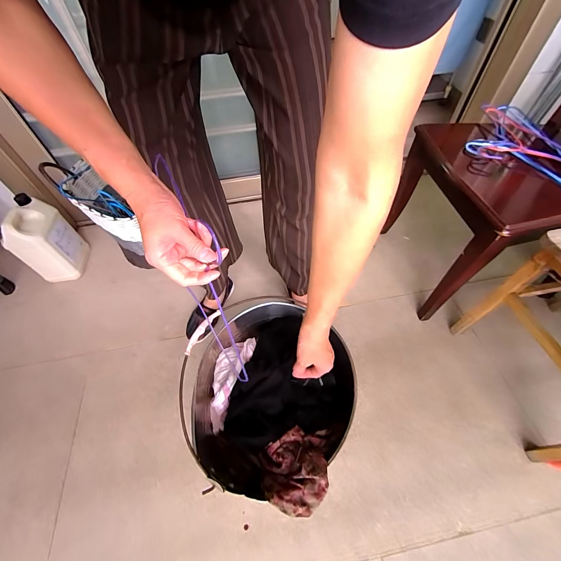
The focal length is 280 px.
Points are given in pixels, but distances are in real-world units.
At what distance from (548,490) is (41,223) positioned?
1553 millimetres

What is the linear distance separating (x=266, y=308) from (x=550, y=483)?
77.5 cm

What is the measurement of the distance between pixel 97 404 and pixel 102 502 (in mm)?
233

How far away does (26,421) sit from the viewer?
74.8cm

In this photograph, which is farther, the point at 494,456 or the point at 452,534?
the point at 494,456

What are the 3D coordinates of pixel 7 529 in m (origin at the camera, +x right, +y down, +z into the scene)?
(-0.606, 0.552, 0.610)

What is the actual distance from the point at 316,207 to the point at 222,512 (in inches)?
28.02

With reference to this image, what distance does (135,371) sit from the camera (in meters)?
0.820

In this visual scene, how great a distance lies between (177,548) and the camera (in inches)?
23.21

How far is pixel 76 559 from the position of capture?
0.588 metres

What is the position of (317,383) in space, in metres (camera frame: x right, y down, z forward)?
(0.069, 0.194, 0.516)

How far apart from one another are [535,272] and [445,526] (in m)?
0.586

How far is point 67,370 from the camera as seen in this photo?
83.7cm

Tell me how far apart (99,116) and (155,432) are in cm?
73.0

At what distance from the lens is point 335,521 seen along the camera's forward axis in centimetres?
61.1

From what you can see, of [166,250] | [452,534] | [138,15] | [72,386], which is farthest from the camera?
[72,386]

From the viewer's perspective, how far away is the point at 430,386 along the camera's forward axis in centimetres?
77.5

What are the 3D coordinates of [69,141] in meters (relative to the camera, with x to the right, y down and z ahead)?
(-0.224, -0.147, 0.292)

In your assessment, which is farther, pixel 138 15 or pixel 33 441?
pixel 33 441

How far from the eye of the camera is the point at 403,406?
74.7 centimetres

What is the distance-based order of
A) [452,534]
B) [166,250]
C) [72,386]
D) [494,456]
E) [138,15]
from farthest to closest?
1. [72,386]
2. [494,456]
3. [452,534]
4. [138,15]
5. [166,250]

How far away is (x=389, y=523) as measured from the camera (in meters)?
0.607

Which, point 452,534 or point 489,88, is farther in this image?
point 489,88
